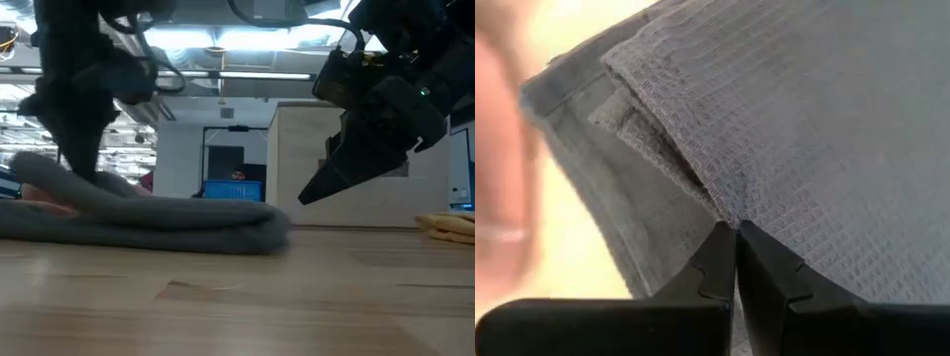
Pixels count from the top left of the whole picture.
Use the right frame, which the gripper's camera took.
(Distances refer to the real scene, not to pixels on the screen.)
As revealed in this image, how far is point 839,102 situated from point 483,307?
213 mm

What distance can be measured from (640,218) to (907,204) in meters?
0.111

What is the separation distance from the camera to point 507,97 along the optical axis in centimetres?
15.7

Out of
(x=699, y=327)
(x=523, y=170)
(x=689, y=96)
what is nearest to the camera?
(x=699, y=327)

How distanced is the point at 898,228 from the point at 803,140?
5.5 centimetres

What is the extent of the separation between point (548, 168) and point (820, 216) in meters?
0.133

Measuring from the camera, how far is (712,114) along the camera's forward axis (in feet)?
0.388

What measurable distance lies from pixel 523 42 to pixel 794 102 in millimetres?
134

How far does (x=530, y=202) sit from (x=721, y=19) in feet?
0.430

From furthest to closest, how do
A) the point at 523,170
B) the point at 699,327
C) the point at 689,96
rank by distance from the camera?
the point at 523,170
the point at 689,96
the point at 699,327

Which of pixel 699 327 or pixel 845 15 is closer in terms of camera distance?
pixel 699 327

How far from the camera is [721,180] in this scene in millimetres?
115

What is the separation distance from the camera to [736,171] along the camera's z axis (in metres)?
0.118

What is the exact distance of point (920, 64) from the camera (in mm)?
139

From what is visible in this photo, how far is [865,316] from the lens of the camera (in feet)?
0.113

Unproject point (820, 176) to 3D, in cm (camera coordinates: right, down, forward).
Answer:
(4.2, -0.1, 12.8)

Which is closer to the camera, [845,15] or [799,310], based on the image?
[799,310]

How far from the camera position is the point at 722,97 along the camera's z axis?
4.75 inches

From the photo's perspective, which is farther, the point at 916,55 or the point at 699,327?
the point at 916,55

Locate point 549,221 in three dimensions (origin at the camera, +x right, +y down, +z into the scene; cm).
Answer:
(-8.7, 2.3, 16.5)

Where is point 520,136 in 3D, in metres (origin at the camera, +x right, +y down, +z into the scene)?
(-0.099, -0.022, 0.159)

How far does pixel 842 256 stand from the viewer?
0.126 m

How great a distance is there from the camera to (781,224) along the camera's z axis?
12.1 centimetres
